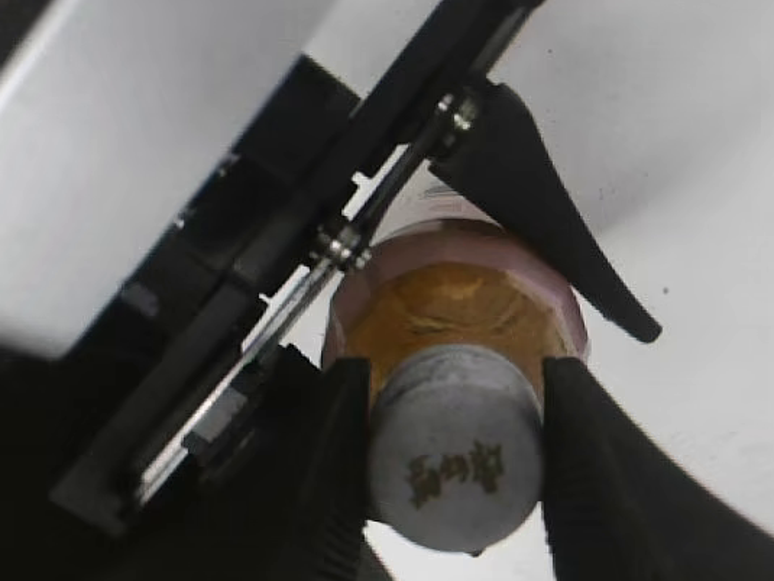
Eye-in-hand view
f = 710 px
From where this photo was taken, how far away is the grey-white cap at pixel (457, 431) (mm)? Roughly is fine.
It's 104 millimeters away.
